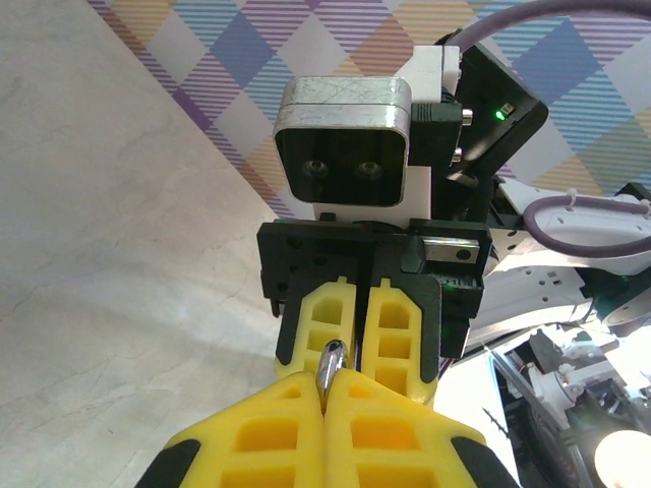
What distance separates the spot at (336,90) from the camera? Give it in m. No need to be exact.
It's about 0.12 m away.
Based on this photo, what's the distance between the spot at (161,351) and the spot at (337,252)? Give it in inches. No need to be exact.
Best guess: 11 in.
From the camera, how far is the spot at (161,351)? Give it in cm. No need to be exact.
I'd estimate 38 cm.
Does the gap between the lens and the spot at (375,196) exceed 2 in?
yep
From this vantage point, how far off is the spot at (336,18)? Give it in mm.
628 mm.
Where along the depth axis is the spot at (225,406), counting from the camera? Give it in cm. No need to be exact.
Looks like 40 cm.
